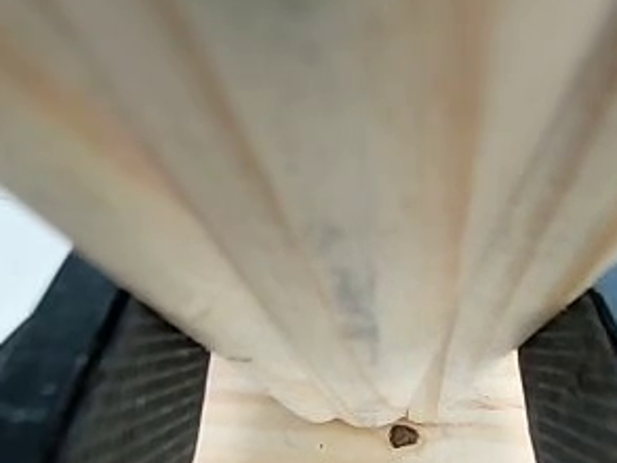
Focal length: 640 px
I'm trying to figure out if the spot at 236,320 or the spot at 76,59 is closer to the camera. Which? -> the spot at 76,59
I'm trying to figure out if the spot at 415,373 or the spot at 546,95 is closer to the camera. Which? -> the spot at 546,95
I'm trying to figure out if the spot at 559,81 or the spot at 106,325 is closer to the camera. Which? -> the spot at 559,81
What depth would a depth sensor at the camera report for the spot at 89,299 in mm? -> ~69 millimeters
Report the point-to-point distance between the spot at 546,95 and the spot at 76,59. Answer in mm. -> ~35 millimeters
How far does the spot at 89,299 sit from the spot at 415,373 in mm? -> ~39 millimeters
How far off is the spot at 236,320 from the spot at 559,81 in mm? -> ~43 millimeters
